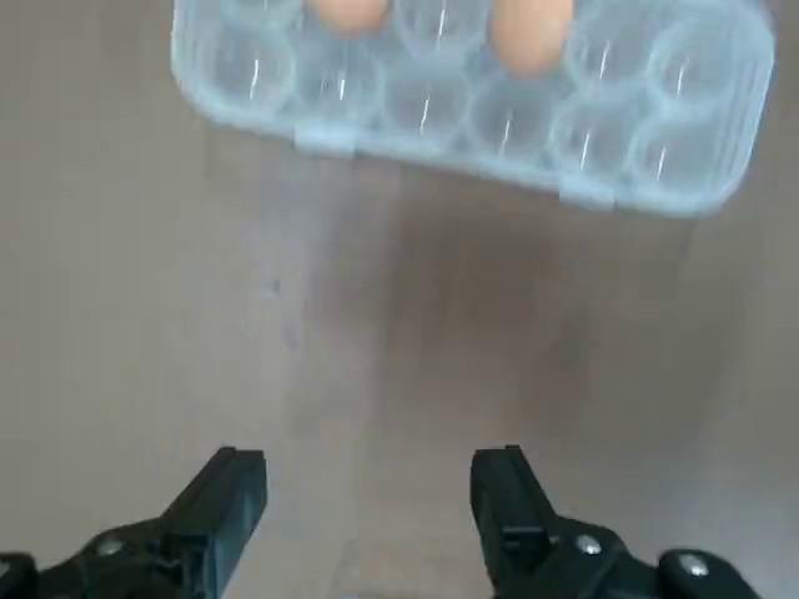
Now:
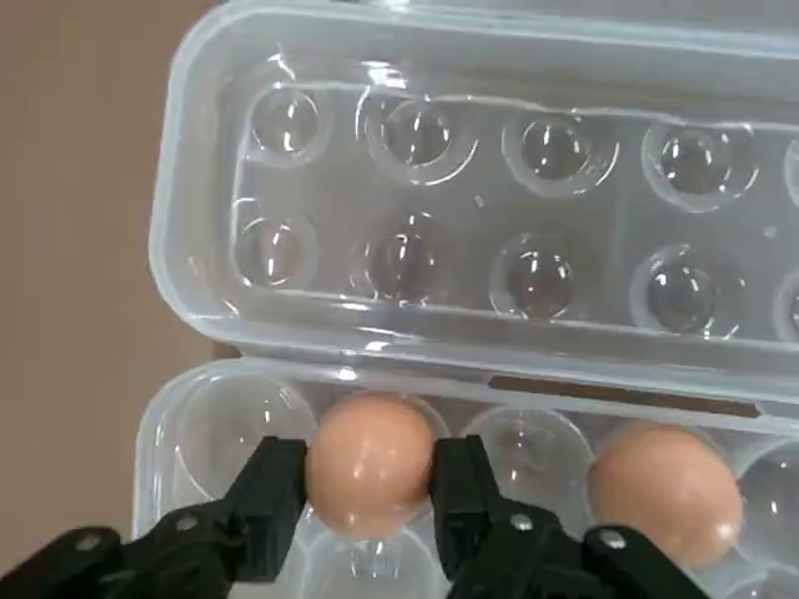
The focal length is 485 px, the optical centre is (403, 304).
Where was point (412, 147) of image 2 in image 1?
out of view
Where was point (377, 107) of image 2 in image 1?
out of view
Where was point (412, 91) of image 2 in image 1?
out of view
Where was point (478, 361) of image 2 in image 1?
out of view
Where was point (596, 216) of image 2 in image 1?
out of view
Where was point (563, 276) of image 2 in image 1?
out of view
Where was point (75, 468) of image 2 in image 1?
[115, 20]
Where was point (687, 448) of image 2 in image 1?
out of view
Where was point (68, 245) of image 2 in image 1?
out of view
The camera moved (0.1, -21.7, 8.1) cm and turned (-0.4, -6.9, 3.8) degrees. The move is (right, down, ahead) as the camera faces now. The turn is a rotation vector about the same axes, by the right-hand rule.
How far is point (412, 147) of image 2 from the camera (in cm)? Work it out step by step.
Match in image 1: out of view, so can't triangulate
Estimated depth ≈ 16.5 cm
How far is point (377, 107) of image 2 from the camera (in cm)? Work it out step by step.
Match in image 1: out of view, so can't triangulate
Estimated depth ≈ 16.4 cm
